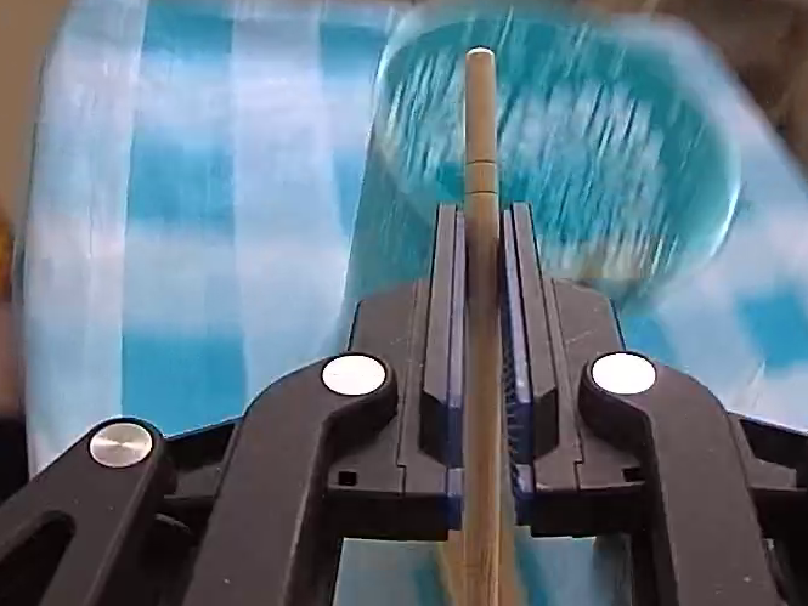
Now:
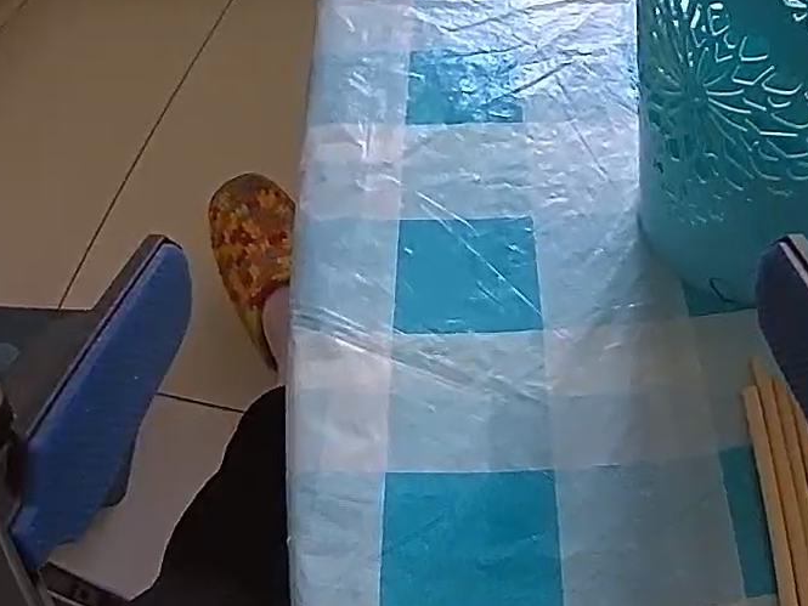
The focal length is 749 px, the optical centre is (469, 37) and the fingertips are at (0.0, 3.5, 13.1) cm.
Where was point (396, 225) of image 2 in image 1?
[118, 339]
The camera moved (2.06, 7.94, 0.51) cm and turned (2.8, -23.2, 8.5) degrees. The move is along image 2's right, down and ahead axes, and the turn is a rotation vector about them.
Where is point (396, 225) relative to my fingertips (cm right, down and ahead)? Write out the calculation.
Same point in image 1: (118, 339)
Lens distortion: too large to triangulate
Depth ~ 30.3 cm
Right of the camera ~ -3.0 cm
Down from the camera ~ 7.8 cm
Offset = (right, down, depth) - fingertips = (-3.0, 7.8, 30.3) - (0.0, 3.5, 13.1) = (-3.0, 4.3, 17.2) cm
Is that point where the fingertips would close? no
